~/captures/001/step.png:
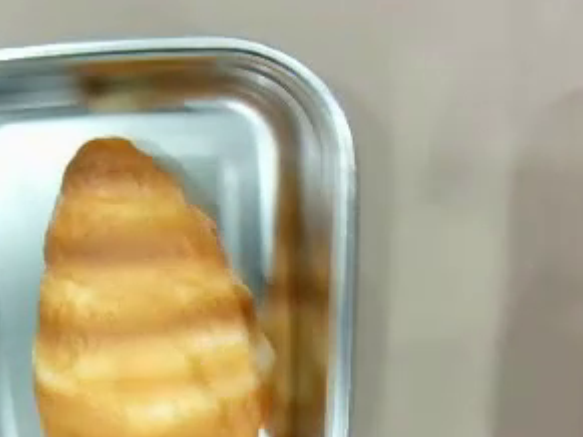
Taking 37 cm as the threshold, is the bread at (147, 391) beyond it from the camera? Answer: no
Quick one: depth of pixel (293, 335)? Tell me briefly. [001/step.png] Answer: The depth of pixel (293, 335) is 21.3 cm.
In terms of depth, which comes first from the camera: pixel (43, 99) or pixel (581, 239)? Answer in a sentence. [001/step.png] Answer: Of pixel (43, 99) and pixel (581, 239), the shallower in depth is pixel (43, 99).
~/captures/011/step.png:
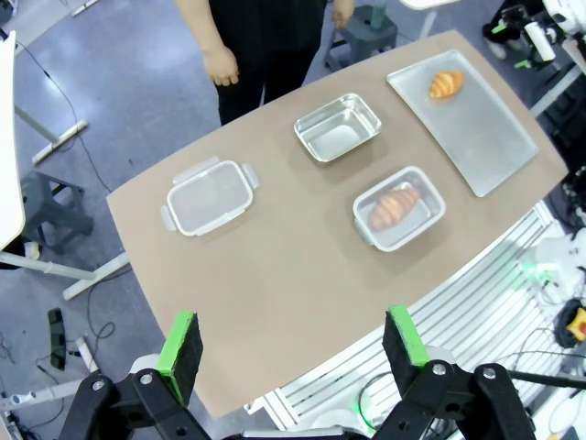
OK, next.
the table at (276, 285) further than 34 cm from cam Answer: yes
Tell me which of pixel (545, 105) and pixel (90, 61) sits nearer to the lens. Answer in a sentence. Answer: In the depth comparison of pixel (545, 105) and pixel (90, 61), the closer one is pixel (545, 105).
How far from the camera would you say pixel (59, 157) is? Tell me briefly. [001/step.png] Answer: The z-distance from the camera to pixel (59, 157) is 20.6 cm.
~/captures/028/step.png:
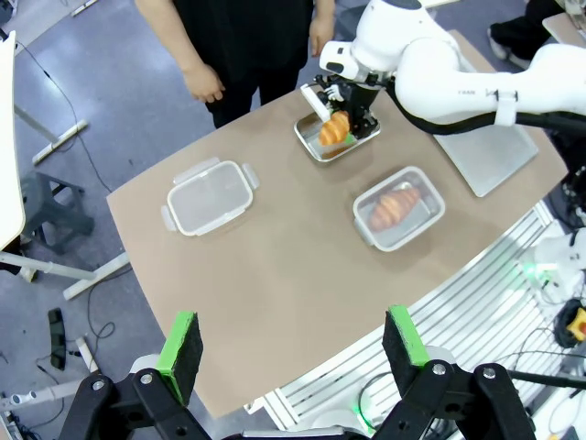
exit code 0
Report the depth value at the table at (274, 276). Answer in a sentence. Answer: Looking through the camera, the table at (274, 276) is about 70.6 cm away.
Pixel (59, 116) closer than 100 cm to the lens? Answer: no
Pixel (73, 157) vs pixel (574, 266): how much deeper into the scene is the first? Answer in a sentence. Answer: With pixel (574, 266) set to zero depth, pixel (73, 157) sits at 111.6 cm.
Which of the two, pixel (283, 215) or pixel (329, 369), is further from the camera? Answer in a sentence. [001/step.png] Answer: Between pixel (329, 369) and pixel (283, 215), the one that lies farther from the camera is pixel (283, 215).
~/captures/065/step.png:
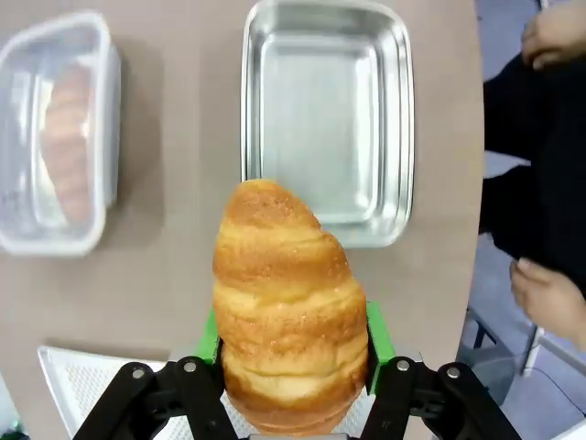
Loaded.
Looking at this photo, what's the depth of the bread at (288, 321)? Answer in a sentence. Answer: Seen from the camera, the bread at (288, 321) lies at a depth of 9.6 cm.
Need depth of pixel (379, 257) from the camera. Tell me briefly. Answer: The z-distance from the camera to pixel (379, 257) is 30.5 cm.
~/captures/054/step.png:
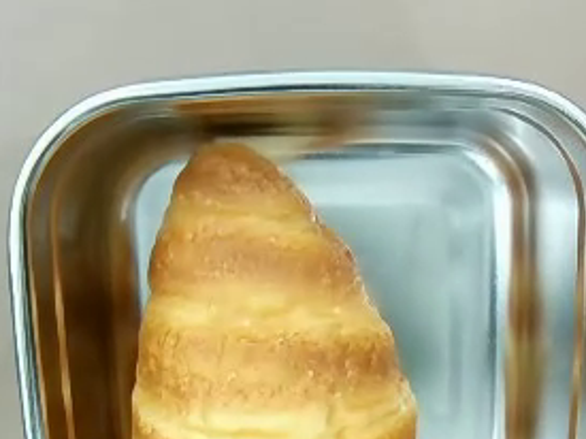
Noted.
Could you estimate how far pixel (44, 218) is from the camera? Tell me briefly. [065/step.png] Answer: The range from the camera to pixel (44, 218) is 26.2 cm.
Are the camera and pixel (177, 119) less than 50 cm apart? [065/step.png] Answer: yes
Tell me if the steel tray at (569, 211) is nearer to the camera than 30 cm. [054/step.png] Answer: yes
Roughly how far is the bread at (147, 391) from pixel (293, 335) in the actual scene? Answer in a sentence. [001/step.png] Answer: As the crow flies, the bread at (147, 391) to pixel (293, 335) is 5.3 cm.
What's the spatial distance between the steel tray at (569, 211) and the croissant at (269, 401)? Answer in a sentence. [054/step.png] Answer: The 3D distance between the steel tray at (569, 211) and the croissant at (269, 401) comes to 8.0 cm.
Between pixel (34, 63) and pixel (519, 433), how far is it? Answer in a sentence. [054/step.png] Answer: A string stretched from pixel (519, 433) to pixel (34, 63) would measure 16.6 cm.
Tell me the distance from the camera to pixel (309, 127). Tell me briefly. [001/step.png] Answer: Looking through the camera, pixel (309, 127) is about 17.4 cm away.
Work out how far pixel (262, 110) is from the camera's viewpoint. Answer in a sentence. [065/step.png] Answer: As far as I can tell, pixel (262, 110) is 27.0 cm from the camera.
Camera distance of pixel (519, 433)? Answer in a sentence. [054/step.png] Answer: From where the picture was taken, pixel (519, 433) is about 19.6 cm away.
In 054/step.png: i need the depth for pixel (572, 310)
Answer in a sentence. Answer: The distance between the camera and pixel (572, 310) comes out to 17.3 cm.
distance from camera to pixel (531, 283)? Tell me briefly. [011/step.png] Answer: The range from the camera to pixel (531, 283) is 81.6 cm.
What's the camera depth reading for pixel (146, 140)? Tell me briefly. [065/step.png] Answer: From the lens, pixel (146, 140) is about 26.9 cm away.
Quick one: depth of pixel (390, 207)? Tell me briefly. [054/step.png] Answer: Looking through the camera, pixel (390, 207) is about 20.4 cm away.
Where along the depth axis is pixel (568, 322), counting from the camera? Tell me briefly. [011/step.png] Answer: The depth of pixel (568, 322) is 76.3 cm.
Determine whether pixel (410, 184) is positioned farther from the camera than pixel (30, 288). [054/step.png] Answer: yes
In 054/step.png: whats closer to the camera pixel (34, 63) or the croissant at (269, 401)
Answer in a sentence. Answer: Of pixel (34, 63) and the croissant at (269, 401), nearest the camera position is the croissant at (269, 401).
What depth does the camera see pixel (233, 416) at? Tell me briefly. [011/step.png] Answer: From the lens, pixel (233, 416) is about 140.5 cm away.
